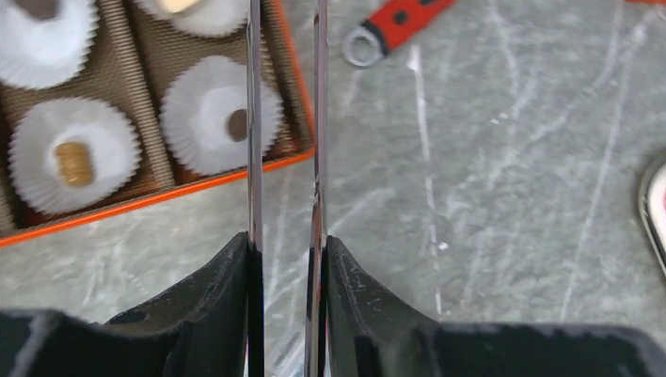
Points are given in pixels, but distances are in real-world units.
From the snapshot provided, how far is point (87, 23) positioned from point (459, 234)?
0.335 metres

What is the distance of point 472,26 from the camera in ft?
1.204

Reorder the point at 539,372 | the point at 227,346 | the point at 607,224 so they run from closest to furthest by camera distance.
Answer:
the point at 539,372 < the point at 227,346 < the point at 607,224

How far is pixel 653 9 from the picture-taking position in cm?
41.0

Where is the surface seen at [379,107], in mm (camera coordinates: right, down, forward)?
(39, -69, 349)

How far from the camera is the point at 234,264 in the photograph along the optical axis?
107mm

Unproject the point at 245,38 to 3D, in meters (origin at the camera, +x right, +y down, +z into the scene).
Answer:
(-0.066, -0.112, 0.301)

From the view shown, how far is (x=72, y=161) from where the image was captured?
0.278 m

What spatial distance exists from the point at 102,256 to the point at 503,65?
37.7 centimetres

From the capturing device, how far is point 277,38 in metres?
0.280

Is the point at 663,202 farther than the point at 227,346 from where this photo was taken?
Yes

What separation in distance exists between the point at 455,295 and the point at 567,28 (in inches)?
10.54

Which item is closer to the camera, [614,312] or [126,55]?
[126,55]

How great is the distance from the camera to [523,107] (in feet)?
1.250

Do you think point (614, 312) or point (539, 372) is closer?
point (539, 372)

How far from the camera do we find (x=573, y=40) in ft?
1.283

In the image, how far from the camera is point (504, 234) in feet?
1.247

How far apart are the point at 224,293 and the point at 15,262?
0.294 meters

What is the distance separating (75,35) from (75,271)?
173mm

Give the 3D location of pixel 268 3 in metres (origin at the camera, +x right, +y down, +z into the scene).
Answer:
(-0.044, -0.126, 0.275)

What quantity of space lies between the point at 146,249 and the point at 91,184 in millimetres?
63

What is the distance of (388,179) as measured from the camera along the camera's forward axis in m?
0.353

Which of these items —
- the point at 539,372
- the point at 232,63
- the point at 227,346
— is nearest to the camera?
the point at 539,372
